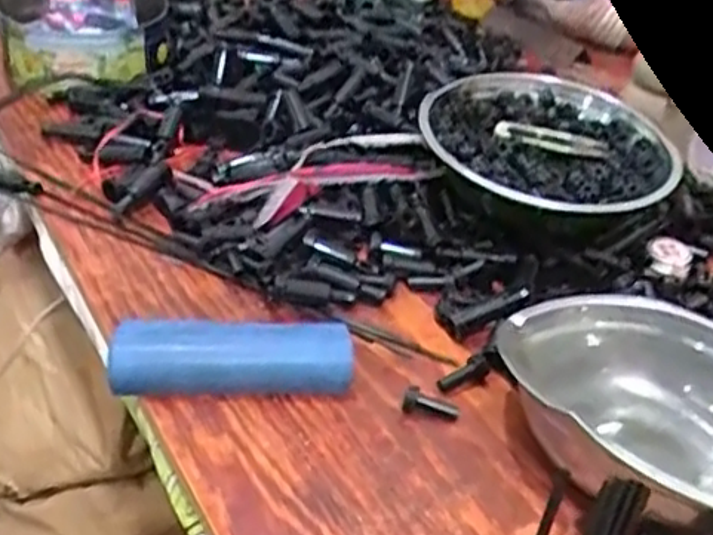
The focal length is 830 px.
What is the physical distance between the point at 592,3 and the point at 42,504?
98.7 cm

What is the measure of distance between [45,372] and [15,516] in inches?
9.08

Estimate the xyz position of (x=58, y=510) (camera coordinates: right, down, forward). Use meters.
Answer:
(-0.352, 0.287, 0.978)

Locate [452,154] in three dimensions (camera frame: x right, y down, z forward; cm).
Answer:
(8.3, -9.7, 72.1)

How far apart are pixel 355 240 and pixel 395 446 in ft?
0.733

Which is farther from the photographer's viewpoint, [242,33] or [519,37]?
[519,37]

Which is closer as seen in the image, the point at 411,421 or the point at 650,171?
the point at 411,421

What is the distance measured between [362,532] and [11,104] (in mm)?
611

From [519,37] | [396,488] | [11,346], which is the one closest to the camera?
[396,488]

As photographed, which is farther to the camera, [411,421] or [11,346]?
[11,346]

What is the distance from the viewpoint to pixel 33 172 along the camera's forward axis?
776 mm

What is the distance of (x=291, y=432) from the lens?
55.1 centimetres

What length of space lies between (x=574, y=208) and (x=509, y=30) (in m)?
0.602

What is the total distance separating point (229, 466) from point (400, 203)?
0.310 metres

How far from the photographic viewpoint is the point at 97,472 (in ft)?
2.968

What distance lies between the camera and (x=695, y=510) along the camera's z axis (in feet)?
1.579

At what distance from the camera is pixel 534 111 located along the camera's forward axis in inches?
32.30

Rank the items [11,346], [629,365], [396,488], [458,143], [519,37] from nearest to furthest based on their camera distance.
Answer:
1. [396,488]
2. [629,365]
3. [458,143]
4. [11,346]
5. [519,37]

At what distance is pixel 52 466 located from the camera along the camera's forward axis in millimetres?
917

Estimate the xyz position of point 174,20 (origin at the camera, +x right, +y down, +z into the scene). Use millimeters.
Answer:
(-221, -300, 1009)

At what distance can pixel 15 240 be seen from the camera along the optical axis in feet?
3.021

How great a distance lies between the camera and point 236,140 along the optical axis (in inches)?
34.04

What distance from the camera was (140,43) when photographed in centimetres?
94.4
